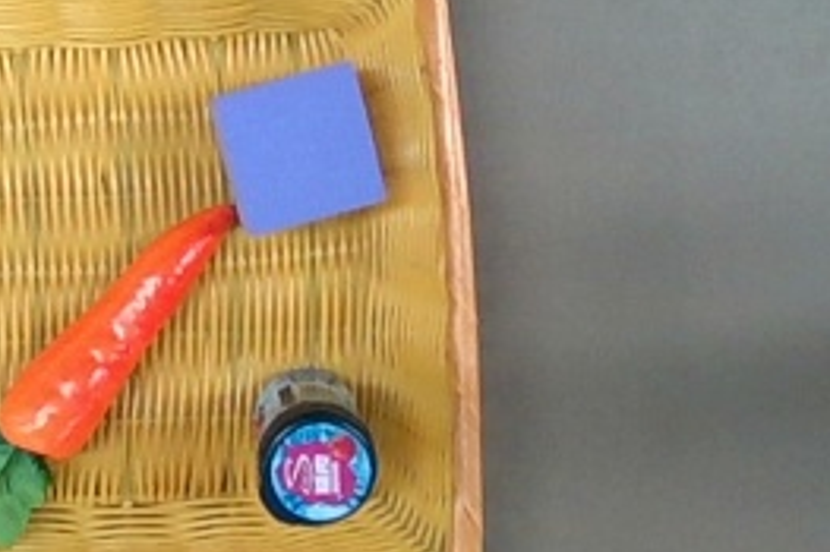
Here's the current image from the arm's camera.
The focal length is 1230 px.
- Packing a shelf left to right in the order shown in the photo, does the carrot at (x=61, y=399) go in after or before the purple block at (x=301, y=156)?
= before
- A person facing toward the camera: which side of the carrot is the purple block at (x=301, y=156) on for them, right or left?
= left
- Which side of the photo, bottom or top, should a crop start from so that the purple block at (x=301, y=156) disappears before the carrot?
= top
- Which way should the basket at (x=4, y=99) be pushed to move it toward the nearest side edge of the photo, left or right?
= left
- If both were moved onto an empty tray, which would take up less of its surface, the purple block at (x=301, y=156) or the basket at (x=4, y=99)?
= the purple block
